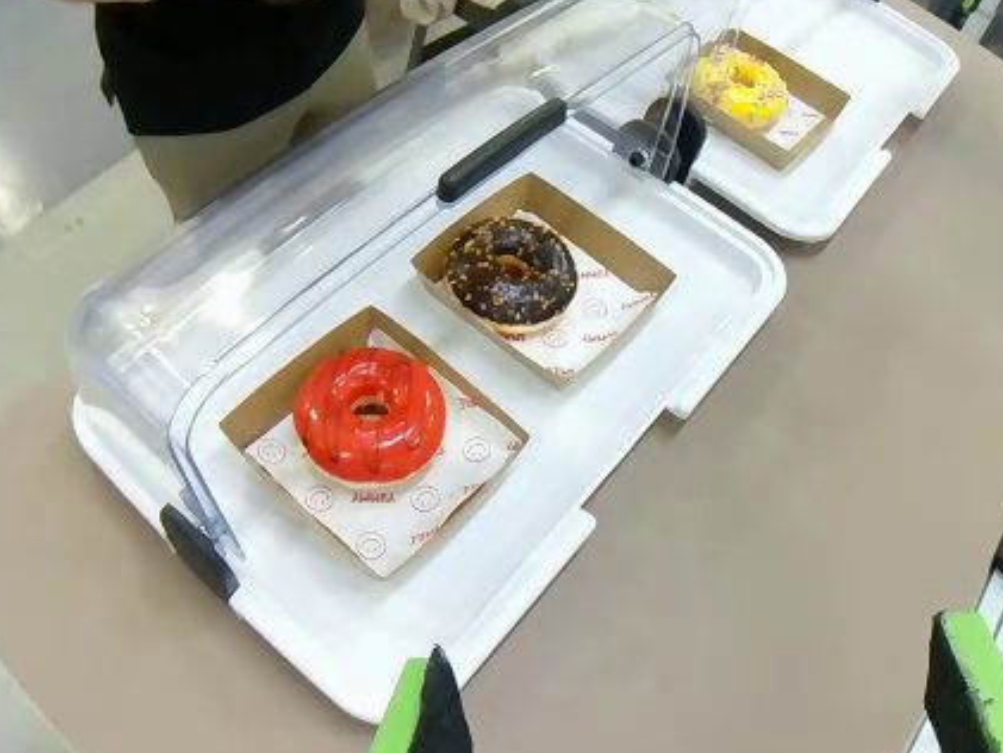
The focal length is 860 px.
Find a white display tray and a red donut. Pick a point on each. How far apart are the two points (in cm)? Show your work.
White display tray: at (344, 625), depth ≈ 45.9 cm
Red donut: at (370, 411), depth ≈ 51.2 cm
Difference across the image ≈ 12.0 cm
Depth difference = 51.2 - 45.9 = 5.3 cm
Straight-line distance = sqrt(difference across the image^2 + depth difference^2) = sqrt(12.0^2 + 5.3^2) = 13.1 cm
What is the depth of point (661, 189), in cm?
67.4
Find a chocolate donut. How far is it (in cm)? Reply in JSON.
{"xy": [508, 270], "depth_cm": 59.2}
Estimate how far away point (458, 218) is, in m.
0.606
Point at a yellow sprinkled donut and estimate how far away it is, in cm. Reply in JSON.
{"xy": [742, 84], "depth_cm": 76.9}
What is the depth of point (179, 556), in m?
0.432
